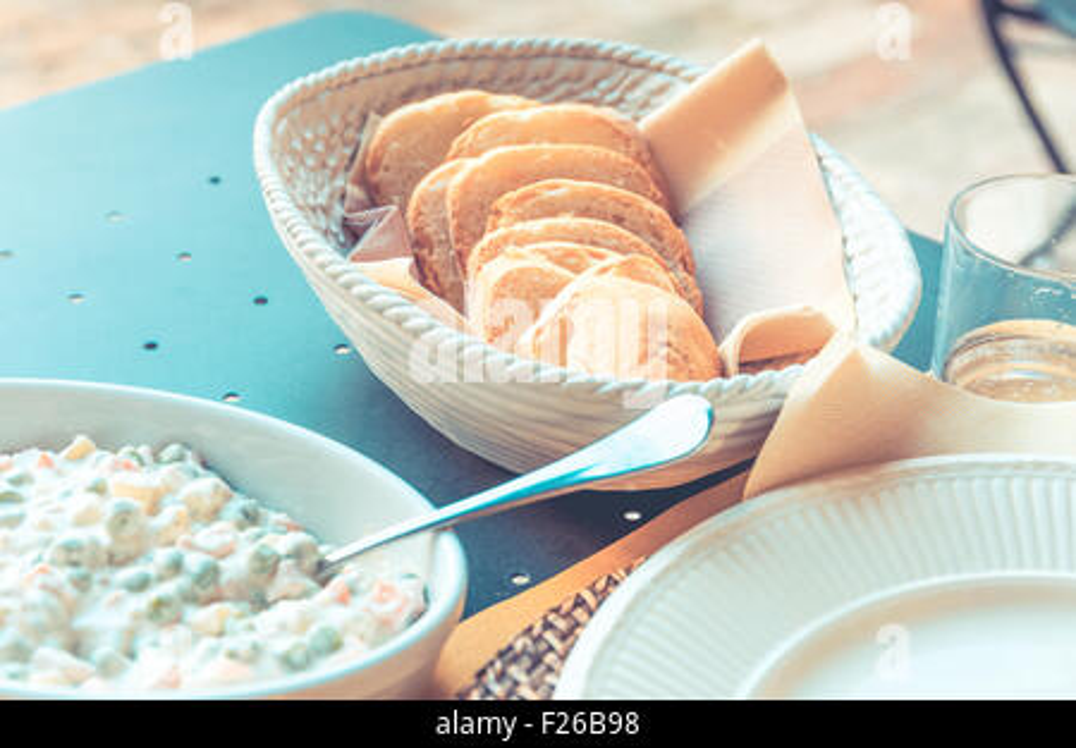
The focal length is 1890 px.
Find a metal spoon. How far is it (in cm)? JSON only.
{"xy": [563, 476], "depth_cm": 59.2}
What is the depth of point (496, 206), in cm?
70.6
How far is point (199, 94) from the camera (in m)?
0.930
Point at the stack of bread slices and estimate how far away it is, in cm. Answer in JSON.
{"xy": [546, 230], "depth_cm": 68.8}
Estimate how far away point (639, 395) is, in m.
0.596
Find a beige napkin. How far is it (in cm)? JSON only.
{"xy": [718, 213], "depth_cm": 76.5}
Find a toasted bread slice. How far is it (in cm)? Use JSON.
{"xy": [579, 237], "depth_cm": 69.0}
